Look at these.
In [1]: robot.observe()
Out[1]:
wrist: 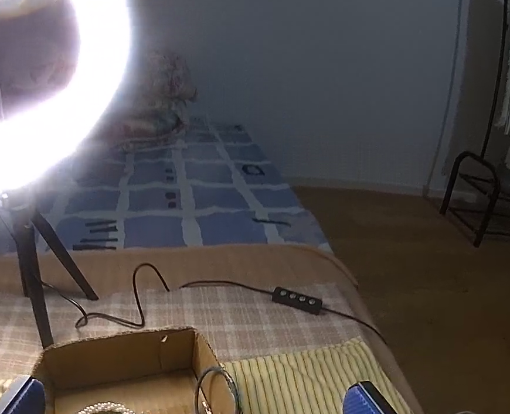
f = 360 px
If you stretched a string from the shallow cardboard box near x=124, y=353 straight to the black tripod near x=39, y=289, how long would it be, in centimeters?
13.5

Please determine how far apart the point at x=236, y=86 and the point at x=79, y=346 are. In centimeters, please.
145.4

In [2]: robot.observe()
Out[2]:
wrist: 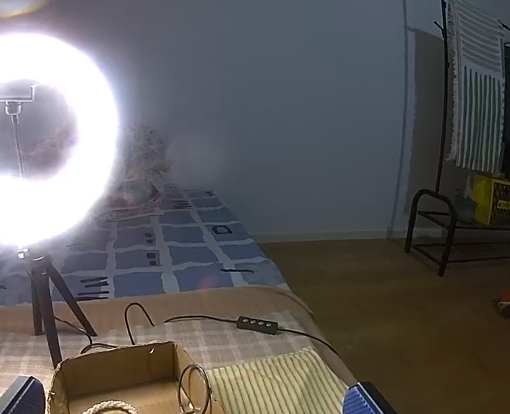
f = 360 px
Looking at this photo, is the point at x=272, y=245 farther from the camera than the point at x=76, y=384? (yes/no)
yes

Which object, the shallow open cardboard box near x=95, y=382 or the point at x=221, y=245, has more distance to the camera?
point at x=221, y=245

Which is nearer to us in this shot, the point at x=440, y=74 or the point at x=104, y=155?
point at x=104, y=155

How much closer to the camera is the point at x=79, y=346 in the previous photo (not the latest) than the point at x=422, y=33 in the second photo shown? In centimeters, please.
163.4

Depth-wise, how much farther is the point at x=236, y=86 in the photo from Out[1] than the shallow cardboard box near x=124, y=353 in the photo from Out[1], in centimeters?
125.7

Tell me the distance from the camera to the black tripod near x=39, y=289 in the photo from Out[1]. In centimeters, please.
35.4

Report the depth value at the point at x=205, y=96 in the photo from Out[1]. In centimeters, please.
156.5

